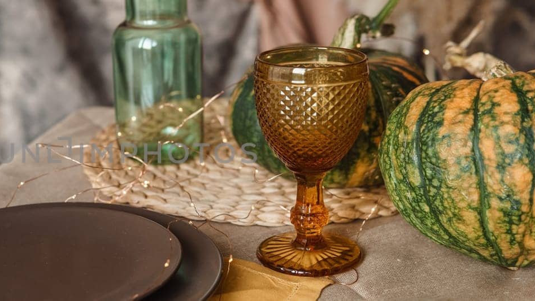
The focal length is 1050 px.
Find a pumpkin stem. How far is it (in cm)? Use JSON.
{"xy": [475, 60], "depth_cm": 86.6}
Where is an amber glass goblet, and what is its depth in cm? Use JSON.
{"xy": [309, 145], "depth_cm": 78.3}
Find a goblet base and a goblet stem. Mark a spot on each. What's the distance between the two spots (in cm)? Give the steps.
Goblet base: pixel (310, 257), depth ~ 81.3 cm
Goblet stem: pixel (309, 212), depth ~ 81.9 cm
Difference in the image plane ~ 3.5 cm
Depth difference = 81.9 - 81.3 = 0.6 cm
Total distance = sqrt(difference in the image plane**2 + depth difference**2) = sqrt(3.5**2 + 0.6**2) = 3.6 cm
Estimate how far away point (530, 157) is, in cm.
72.9
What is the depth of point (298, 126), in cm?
77.6
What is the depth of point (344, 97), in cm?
76.6
